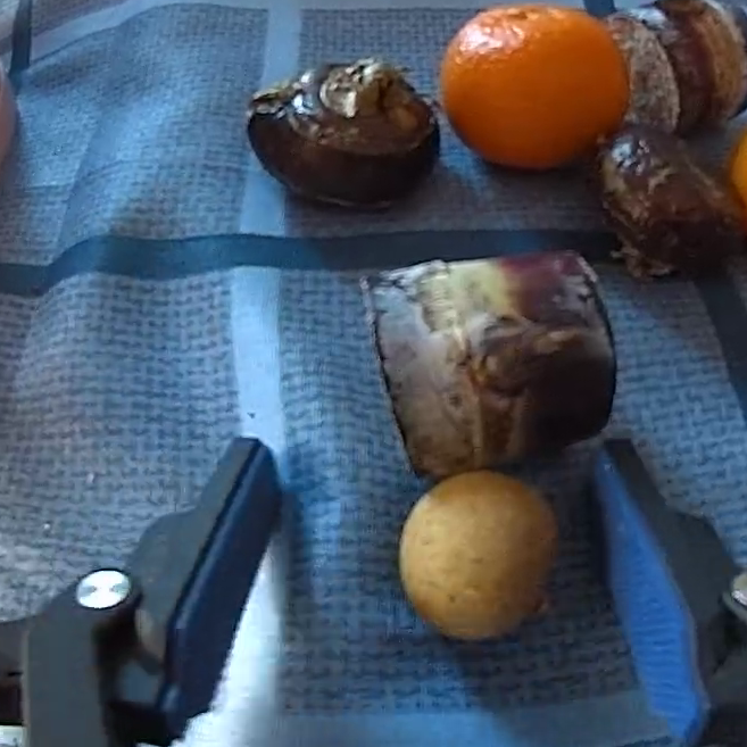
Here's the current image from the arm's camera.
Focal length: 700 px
Measured across, the orange at pixel 534,77 comes to 0.046 m.
The purple-brown fruit at pixel 673,216 lies at roughly 0.140 m from the camera.
